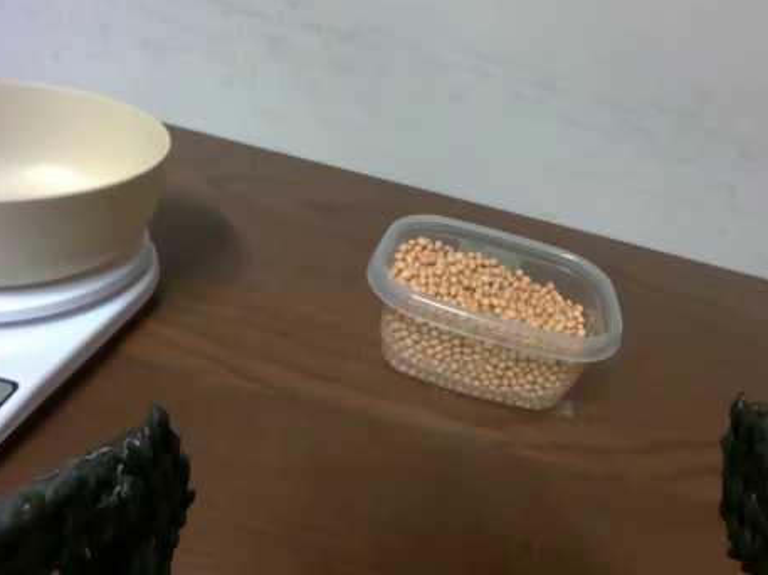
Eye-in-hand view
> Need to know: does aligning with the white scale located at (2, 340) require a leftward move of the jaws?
yes
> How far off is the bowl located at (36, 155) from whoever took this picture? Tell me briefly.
In camera coordinates, the bowl located at (36, 155) has a depth of 0.359 metres.
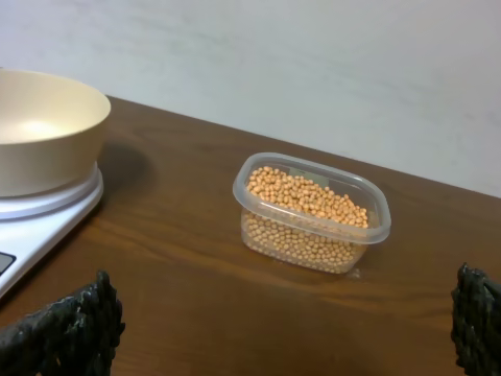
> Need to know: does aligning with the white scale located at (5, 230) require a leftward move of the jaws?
yes
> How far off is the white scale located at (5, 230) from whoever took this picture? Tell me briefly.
In camera coordinates, the white scale located at (5, 230) has a depth of 0.278 metres.
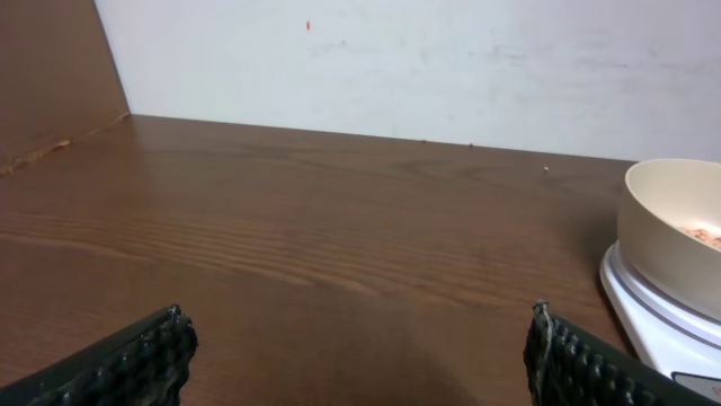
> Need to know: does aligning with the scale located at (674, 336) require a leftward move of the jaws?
no
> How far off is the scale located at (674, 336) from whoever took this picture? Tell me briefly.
In camera coordinates, the scale located at (674, 336) has a depth of 0.265 metres.
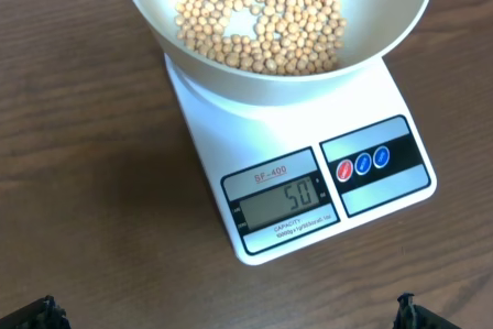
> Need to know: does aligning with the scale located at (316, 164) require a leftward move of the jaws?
no
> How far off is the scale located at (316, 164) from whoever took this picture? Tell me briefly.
In camera coordinates, the scale located at (316, 164) has a depth of 0.244 metres.
